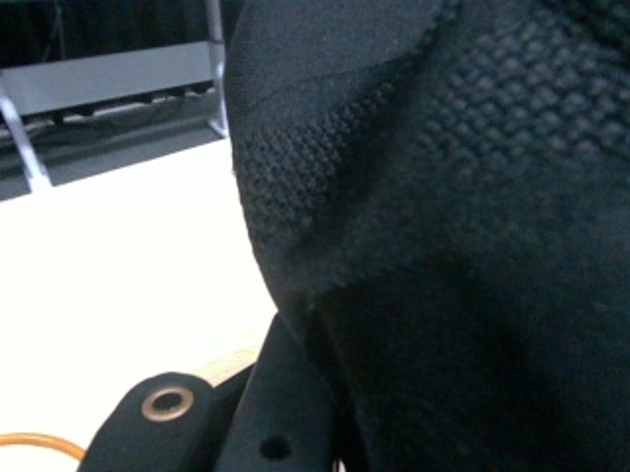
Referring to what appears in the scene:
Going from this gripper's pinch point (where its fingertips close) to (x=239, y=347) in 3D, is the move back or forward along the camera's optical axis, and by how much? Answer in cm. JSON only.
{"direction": "forward", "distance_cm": 17.8}

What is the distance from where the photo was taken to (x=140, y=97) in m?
2.061

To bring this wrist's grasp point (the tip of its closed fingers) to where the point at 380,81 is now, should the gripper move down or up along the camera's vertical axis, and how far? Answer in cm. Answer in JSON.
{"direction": "up", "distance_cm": 3.1}

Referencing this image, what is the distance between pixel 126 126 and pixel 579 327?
6.995 ft

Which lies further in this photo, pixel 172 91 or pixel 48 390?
pixel 172 91

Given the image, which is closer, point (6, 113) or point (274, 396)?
point (274, 396)

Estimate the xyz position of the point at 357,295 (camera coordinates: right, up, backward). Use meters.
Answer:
(0.006, -0.009, -0.063)

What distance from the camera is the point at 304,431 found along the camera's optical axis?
0.062 m

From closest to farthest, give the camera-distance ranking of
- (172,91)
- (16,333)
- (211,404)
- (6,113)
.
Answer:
(211,404) → (16,333) → (6,113) → (172,91)

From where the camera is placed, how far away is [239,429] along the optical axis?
0.061 metres

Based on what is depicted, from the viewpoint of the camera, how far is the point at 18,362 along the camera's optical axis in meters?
0.277

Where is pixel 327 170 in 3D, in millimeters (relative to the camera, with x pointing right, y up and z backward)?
(2, 11, -69)

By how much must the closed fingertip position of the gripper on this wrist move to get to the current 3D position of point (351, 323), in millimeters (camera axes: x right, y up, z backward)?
(-6, -6, 49)

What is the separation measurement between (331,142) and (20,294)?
34.7cm

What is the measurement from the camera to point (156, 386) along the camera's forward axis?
7.0 centimetres

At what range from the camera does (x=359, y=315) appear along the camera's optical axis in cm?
6.4

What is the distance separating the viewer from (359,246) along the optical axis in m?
0.063

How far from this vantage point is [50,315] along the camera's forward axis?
0.309m

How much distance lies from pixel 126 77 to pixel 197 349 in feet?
5.149

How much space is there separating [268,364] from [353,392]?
1.6 cm

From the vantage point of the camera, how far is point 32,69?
1.390 m

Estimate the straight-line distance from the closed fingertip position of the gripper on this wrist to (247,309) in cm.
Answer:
21.9

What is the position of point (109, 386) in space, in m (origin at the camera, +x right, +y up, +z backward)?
(-0.128, -0.094, -0.266)

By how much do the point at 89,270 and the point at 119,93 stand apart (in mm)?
1468

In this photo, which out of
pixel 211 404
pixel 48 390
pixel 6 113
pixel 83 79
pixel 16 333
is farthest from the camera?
pixel 83 79

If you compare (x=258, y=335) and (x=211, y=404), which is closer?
(x=211, y=404)

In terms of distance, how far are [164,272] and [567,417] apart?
33.5 centimetres
